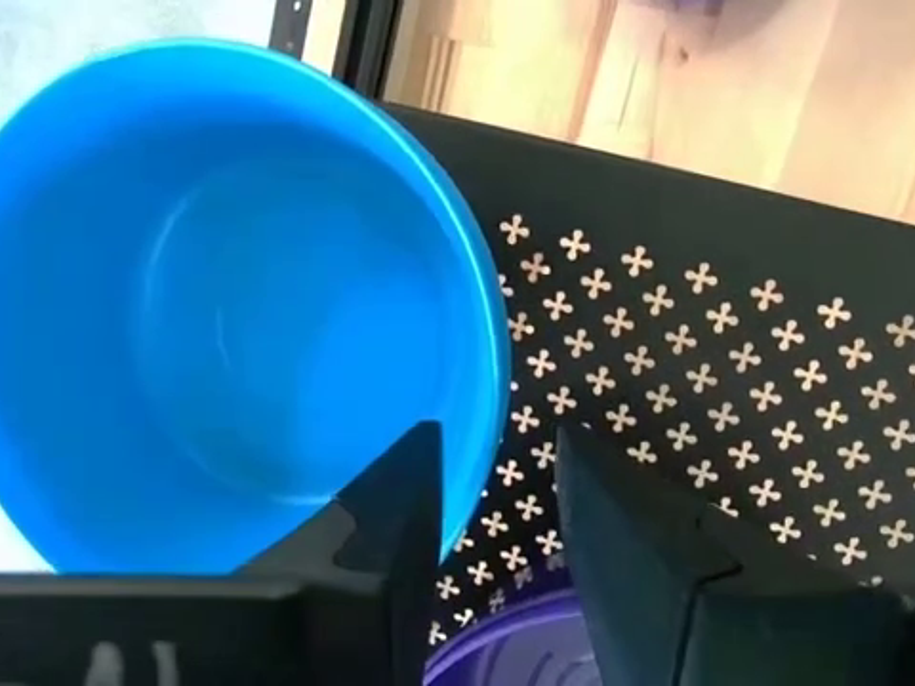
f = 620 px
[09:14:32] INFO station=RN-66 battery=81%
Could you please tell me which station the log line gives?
The log line gives the station as RN-66.

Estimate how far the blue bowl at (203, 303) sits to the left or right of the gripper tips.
left by 7.7 cm

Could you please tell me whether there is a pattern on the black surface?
Yes, there is.

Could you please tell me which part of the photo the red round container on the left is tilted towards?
That round container is blue, not red.

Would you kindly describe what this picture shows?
A dark gripper reaches over an empty blue round container beside a black panel with small cross-shaped marks, with part of a purple object below and pale wood at the top.

